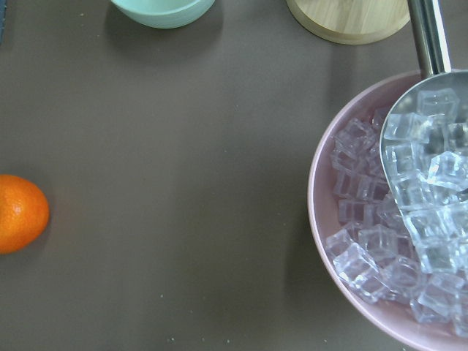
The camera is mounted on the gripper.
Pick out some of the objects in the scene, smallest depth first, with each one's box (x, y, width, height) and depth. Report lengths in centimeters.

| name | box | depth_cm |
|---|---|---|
| clear plastic ice cube | [415, 241, 43, 32] | 23.6 |
| clear plastic ice cube | [427, 151, 41, 41] | 23.9 |
| clear plastic ice cube | [418, 273, 46, 44] | 23.9 |
| clear plastic ice cube | [403, 208, 47, 38] | 24.0 |
| clear plastic ice cube | [392, 173, 41, 38] | 24.5 |
| clear plastic ice cube | [383, 113, 50, 30] | 24.9 |
| clear plastic ice cube | [417, 88, 43, 35] | 25.0 |
| pink bowl | [308, 72, 160, 279] | 25.1 |
| clear plastic ice cube | [333, 243, 46, 46] | 25.4 |
| clear plastic ice cube | [410, 299, 40, 25] | 25.4 |
| clear plastic ice cube | [382, 256, 45, 43] | 25.6 |
| clear plastic ice cube | [358, 224, 40, 39] | 26.7 |
| clear plastic ice cube | [325, 228, 29, 32] | 26.9 |
| clear plastic ice cube | [335, 118, 42, 41] | 27.7 |
| clear plastic ice cube | [339, 199, 27, 24] | 30.2 |
| orange fruit | [0, 175, 49, 79] | 30.8 |
| round wooden board | [286, 0, 124, 45] | 36.2 |

